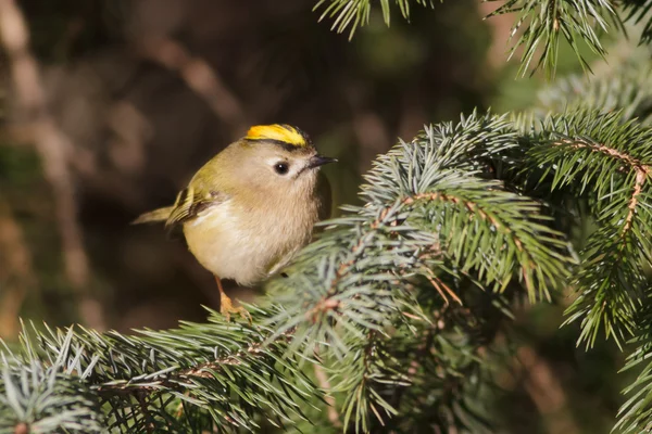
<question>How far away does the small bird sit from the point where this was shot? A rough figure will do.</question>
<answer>Around 36 cm.</answer>
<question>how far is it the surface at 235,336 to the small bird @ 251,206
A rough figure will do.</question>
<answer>approx 9 cm</answer>
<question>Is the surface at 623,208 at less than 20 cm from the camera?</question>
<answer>no</answer>
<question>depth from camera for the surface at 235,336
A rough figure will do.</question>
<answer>It's about 28 cm away.</answer>
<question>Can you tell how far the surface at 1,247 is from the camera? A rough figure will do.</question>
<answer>41 cm, roughly.</answer>
